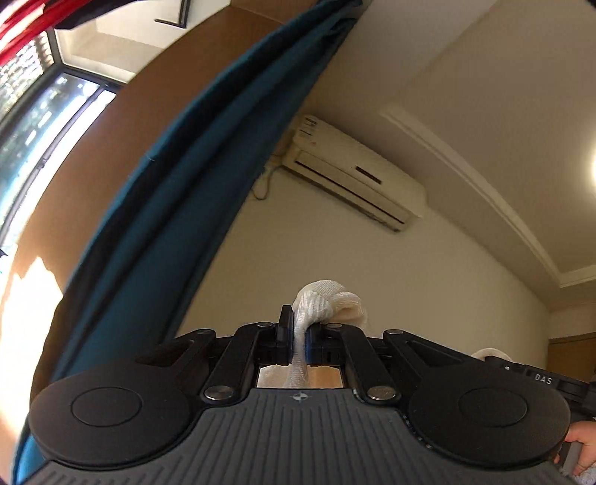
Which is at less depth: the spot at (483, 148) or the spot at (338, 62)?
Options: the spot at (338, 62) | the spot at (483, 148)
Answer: the spot at (338, 62)
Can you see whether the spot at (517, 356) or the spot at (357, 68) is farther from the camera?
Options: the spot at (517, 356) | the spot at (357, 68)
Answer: the spot at (517, 356)
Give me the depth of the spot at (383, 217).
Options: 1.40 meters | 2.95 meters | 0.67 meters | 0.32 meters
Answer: 1.40 meters
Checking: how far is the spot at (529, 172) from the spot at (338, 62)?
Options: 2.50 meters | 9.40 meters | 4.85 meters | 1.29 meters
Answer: 1.29 meters
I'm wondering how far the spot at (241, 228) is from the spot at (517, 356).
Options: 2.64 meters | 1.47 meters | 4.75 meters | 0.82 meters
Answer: 2.64 meters
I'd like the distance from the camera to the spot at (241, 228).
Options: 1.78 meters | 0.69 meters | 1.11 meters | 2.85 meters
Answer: 1.11 meters
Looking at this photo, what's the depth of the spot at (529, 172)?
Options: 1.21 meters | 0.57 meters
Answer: 1.21 meters
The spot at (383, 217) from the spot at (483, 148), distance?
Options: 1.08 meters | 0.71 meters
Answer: 0.71 meters
